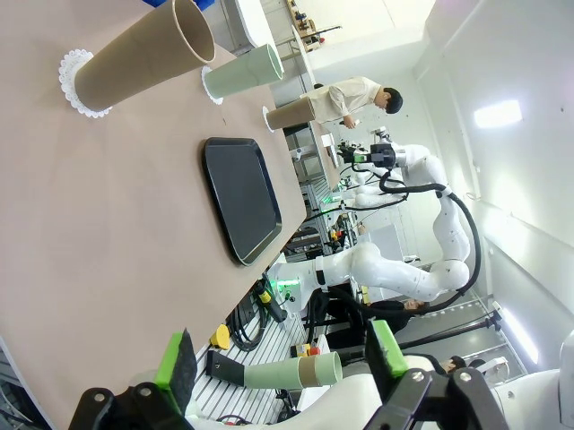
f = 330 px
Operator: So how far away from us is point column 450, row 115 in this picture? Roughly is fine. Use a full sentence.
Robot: Looking through the camera, point column 450, row 115 is about 4405 mm away.
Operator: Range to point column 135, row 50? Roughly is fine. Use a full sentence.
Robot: The camera sees point column 135, row 50 at a depth of 267 mm.
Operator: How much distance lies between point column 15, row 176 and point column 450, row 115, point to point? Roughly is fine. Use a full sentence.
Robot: The 3D distance between point column 15, row 176 and point column 450, row 115 comes to 5323 mm.
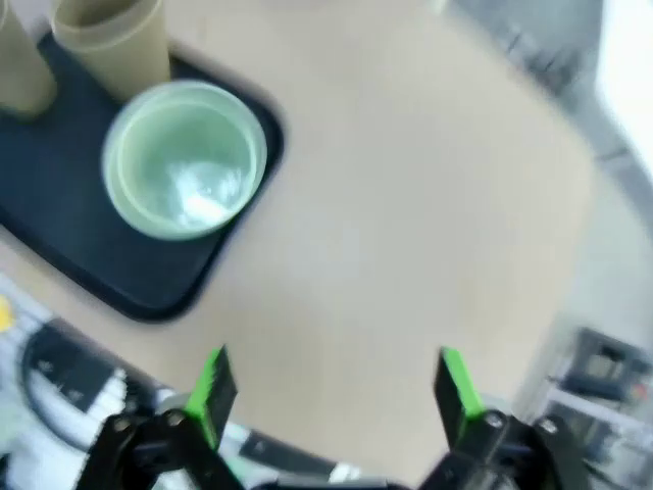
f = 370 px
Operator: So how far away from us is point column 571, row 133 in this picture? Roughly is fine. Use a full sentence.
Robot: Looking through the camera, point column 571, row 133 is about 468 mm away.
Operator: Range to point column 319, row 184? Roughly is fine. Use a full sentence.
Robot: The camera sees point column 319, row 184 at a depth of 369 mm.
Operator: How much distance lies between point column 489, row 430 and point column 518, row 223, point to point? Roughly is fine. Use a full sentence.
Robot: The 3D distance between point column 489, row 430 and point column 518, row 223 comes to 413 mm.
